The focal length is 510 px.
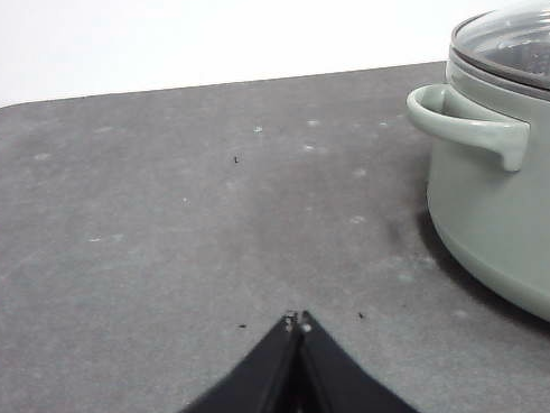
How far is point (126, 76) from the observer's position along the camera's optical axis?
748 millimetres

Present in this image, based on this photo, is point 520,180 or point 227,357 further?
point 227,357

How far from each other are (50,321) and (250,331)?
130mm

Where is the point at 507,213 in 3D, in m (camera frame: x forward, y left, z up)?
(0.255, -0.119, -0.004)

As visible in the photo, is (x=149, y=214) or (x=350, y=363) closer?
(x=350, y=363)

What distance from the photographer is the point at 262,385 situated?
9.0 centimetres

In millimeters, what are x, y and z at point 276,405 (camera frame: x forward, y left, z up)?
(91, 0, -36)

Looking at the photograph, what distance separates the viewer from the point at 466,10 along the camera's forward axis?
2.485 feet

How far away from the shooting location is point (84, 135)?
0.619m

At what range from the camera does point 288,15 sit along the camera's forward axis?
2.411 feet

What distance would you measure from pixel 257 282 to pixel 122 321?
8.9 centimetres

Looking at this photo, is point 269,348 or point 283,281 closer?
point 269,348

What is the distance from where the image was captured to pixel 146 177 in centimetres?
50.4

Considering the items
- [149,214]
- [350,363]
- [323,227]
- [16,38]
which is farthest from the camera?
[16,38]

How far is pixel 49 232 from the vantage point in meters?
0.427

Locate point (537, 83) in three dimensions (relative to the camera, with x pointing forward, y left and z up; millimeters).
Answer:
(229, -119, 56)

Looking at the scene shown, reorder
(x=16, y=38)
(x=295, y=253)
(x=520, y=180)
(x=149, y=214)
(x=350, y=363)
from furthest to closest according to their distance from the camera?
(x=16, y=38) → (x=149, y=214) → (x=295, y=253) → (x=520, y=180) → (x=350, y=363)

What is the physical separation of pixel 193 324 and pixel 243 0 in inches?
21.25

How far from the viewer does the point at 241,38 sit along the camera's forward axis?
0.743m

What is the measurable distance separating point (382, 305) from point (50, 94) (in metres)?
0.620

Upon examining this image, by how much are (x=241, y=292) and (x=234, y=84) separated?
47.8cm

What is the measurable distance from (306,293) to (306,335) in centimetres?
22.1

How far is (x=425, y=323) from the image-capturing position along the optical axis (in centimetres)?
29.7
